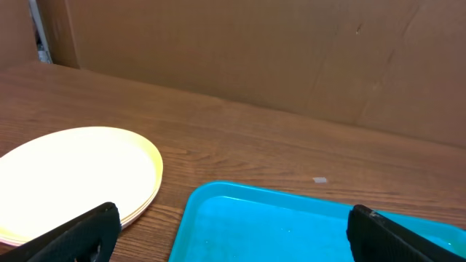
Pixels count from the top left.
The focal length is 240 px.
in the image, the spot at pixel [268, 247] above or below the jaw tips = below
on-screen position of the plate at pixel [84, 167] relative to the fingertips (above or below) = above
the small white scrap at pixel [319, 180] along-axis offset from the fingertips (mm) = 251
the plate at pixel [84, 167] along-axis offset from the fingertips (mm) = 192
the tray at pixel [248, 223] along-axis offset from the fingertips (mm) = 142
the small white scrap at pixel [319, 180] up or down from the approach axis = down
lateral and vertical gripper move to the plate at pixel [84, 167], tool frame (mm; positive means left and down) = [202, 110]
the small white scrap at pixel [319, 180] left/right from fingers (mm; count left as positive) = -143
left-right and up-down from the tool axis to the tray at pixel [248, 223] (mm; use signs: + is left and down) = [-18, 158]
